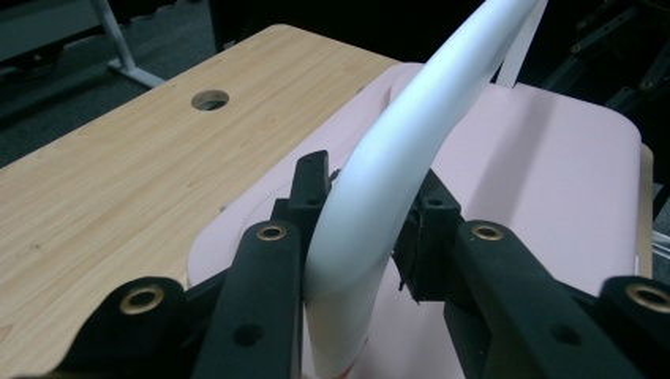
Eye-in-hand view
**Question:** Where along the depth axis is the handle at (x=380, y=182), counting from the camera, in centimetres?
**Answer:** Approximately 7.2 cm.

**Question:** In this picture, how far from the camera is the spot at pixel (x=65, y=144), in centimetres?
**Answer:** I'd say 39.3 cm.

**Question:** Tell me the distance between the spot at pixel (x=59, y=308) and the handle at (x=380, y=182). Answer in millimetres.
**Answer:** ~313 mm

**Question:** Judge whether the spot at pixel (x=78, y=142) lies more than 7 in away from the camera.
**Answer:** yes

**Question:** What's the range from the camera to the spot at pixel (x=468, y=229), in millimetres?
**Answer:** That's 79 mm.

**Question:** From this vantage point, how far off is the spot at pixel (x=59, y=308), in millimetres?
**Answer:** About 266 mm from the camera.

